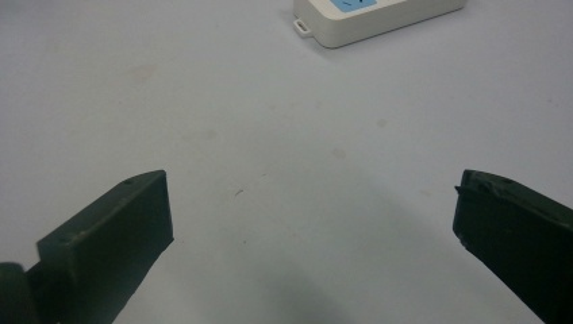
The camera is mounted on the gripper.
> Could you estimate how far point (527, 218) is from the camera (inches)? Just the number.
2.7
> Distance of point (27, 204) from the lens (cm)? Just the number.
17.6
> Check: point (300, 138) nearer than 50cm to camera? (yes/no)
Yes.
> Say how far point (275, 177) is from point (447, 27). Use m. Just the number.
0.225
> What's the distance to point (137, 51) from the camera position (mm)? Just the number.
250
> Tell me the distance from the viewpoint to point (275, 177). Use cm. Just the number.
18.7
